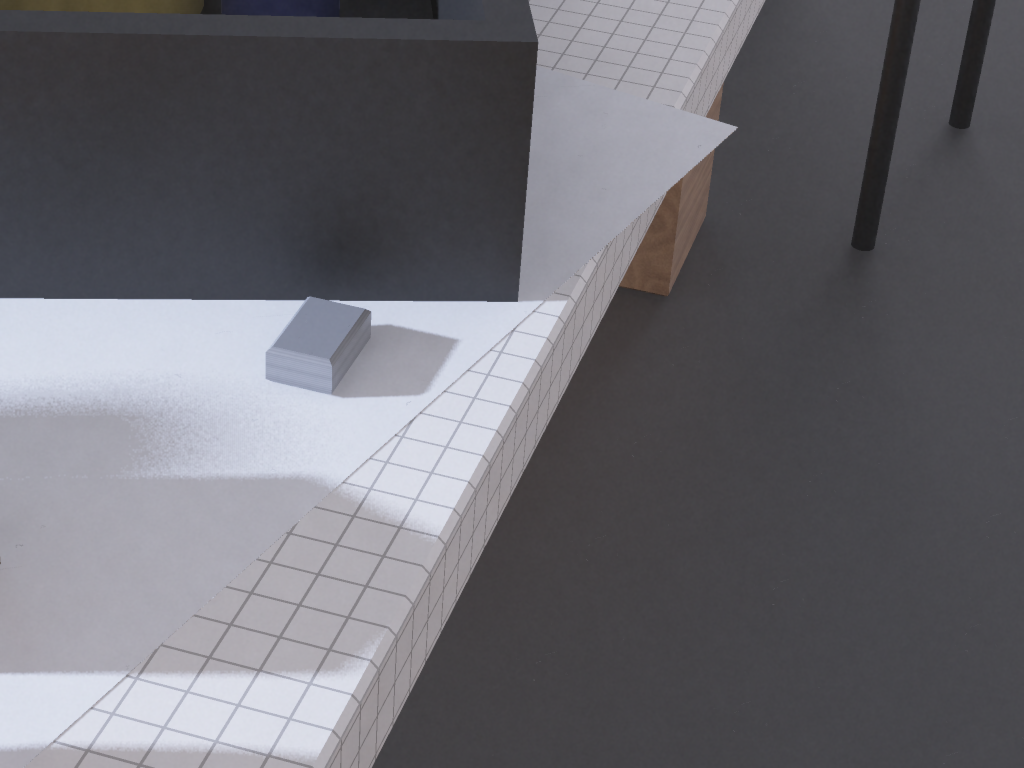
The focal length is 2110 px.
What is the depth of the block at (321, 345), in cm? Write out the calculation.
Actual span ≈ 1.9 cm
Edges: (288, 323), (350, 366)
Span in pixels = √((350 - 288)² + (366 - 323)²) = 75 px
Distance from the camera = focal length × actual span / span in pixels = 2110 × 1.9 / 75 = 53.5 cm
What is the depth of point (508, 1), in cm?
53.5
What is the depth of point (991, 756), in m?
1.790
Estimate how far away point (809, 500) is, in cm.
207.5
